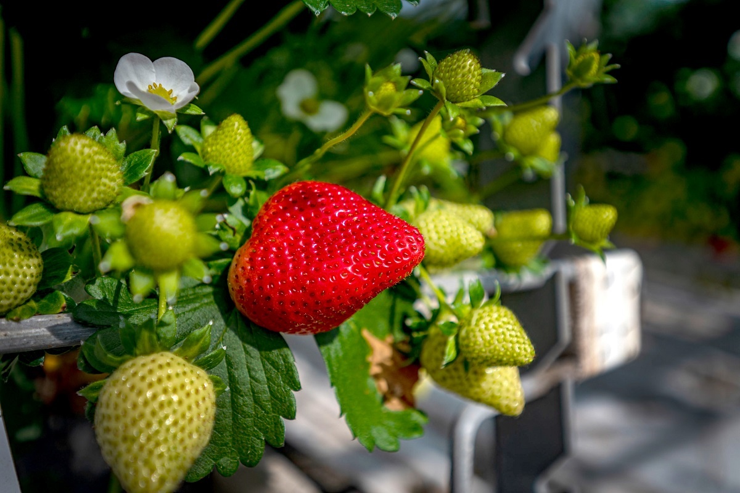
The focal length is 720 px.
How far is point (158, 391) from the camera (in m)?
0.144
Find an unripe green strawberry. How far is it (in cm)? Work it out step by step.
Location: (474, 378)
Endpoints: (422, 350), (523, 404)
Size in pixels = √((523 − 422)² + (404 − 350)²) = 115 px
Physical size ≈ 3.2 cm
Depth = focal length × physical size / size in pixels = 720 × 3.2 / 115 = 20.0 cm
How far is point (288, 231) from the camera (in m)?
0.168
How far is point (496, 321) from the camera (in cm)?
18.2
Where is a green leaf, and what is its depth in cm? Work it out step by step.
Location: (248, 397)
Endpoints: (229, 474), (265, 330)
Size in pixels = √((265 − 229)² + (474 − 330)²) = 148 px
Physical size ≈ 3.6 cm
Depth = focal length × physical size / size in pixels = 720 × 3.6 / 148 = 17.5 cm
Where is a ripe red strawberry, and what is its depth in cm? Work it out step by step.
Location: (319, 258)
Endpoints: (229, 290), (411, 225)
Size in pixels = √((411 − 229)² + (290 − 225)²) = 193 px
Physical size ≈ 4.5 cm
Depth = focal length × physical size / size in pixels = 720 × 4.5 / 193 = 16.8 cm
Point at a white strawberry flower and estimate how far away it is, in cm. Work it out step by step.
Location: (156, 82)
Endpoints: (115, 71), (197, 92)
Size in pixels = √((197 − 115)² + (92 − 71)²) = 85 px
Physical size ≈ 2.0 cm
Depth = focal length × physical size / size in pixels = 720 × 2.0 / 85 = 16.9 cm
